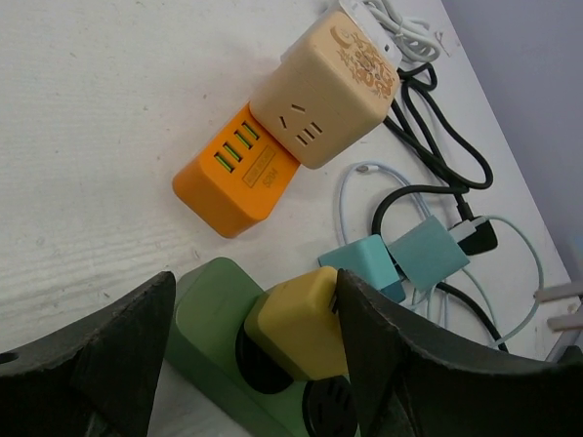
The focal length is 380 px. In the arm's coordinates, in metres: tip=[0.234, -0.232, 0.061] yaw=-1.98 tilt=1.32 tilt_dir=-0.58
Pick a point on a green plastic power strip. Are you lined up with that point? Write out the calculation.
Green plastic power strip: at (219, 295)
Spot straight below the gripper: (219, 293)
Offset right in the picture: about 0.000 m
Offset up in the picture: about -0.001 m
Picture right, in the arm's axes = (cos(yaw), sin(yaw)) = (cos(-1.98), sin(-1.98)) = (-0.398, -0.917)
Picture up, in the arm's axes = (-sin(yaw), cos(yaw)) = (0.917, -0.398)
Move = offset right * picture right + offset up * picture up = 0.000 * (-0.398, -0.917) + (-0.001) * (0.917, -0.398) = (-0.001, 0.000) m
Target = tip + move = (0.234, -0.232) + (-0.001, 0.000) = (0.233, -0.232) m
Distance to move = sqrt((-0.001)^2 + 0.000^2) = 0.001 m
Lined up (within 0.02 m)? 0.001 < 0.02, so yes
